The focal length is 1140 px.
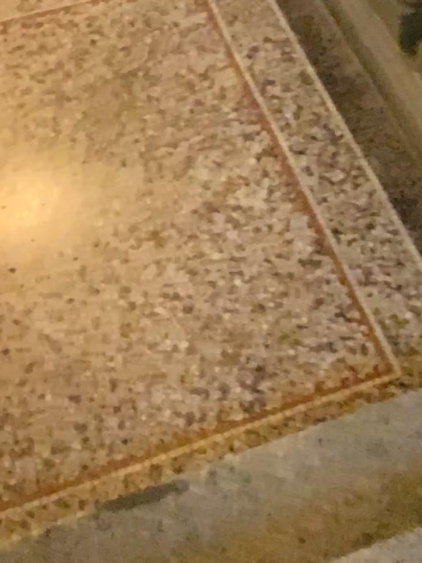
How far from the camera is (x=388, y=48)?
9.67 ft

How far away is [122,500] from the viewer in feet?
7.33

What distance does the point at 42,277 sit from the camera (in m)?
2.73

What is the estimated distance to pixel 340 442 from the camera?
7.22ft

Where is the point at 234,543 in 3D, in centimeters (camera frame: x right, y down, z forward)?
(4, 46, 207)

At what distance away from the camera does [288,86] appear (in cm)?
306

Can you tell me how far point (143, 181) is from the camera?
290 cm

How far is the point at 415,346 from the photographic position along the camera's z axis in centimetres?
247

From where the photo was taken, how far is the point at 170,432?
95.6 inches

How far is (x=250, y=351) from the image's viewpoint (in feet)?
8.33
